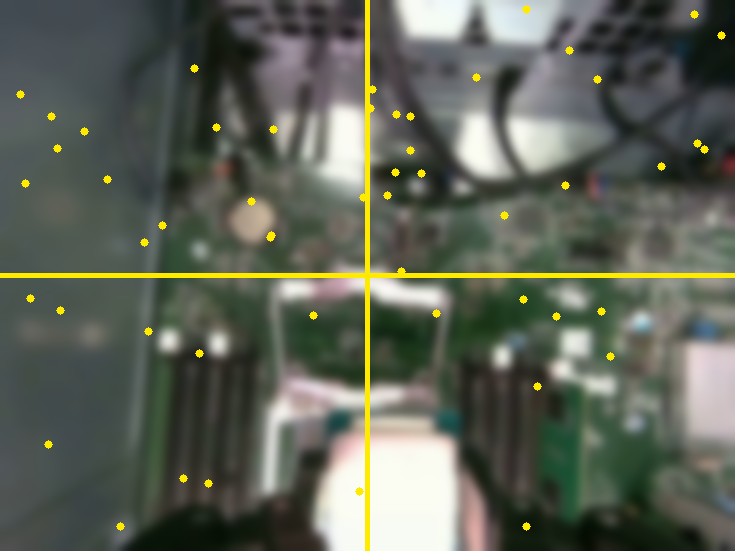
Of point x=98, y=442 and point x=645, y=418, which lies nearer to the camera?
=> Point x=98, y=442
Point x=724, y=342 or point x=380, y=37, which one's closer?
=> Point x=380, y=37
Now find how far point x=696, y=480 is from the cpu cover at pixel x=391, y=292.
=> 15.5 cm
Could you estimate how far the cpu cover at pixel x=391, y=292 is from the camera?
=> 20.1 cm
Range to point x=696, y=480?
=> 19.4 cm
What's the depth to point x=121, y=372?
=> 17.9 cm
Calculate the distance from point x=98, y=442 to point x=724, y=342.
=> 25.7 cm
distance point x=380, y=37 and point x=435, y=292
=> 10.4 cm
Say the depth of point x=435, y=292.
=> 20.0 cm
